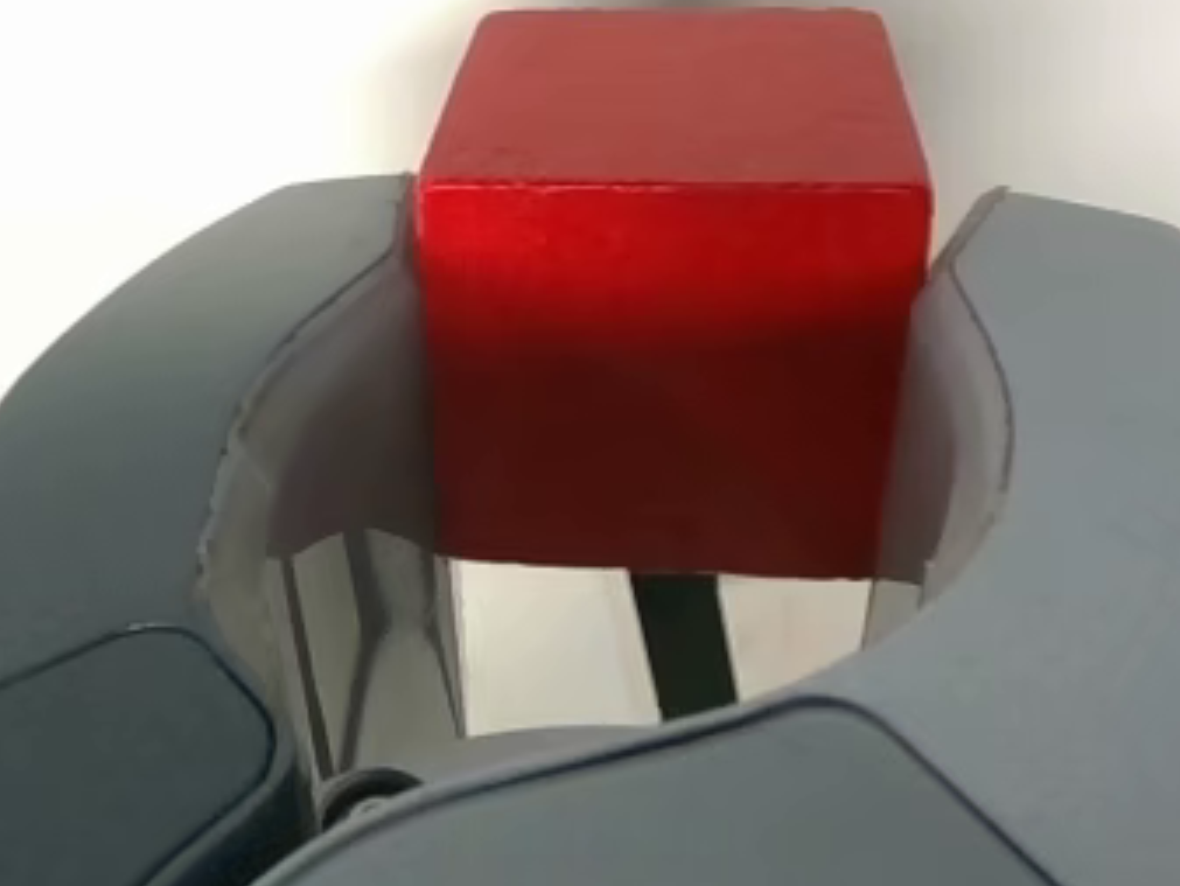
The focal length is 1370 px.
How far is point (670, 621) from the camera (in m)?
0.293
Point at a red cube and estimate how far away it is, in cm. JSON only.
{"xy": [670, 201], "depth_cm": 10.3}
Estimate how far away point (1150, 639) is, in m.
0.065
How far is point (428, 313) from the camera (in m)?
0.112
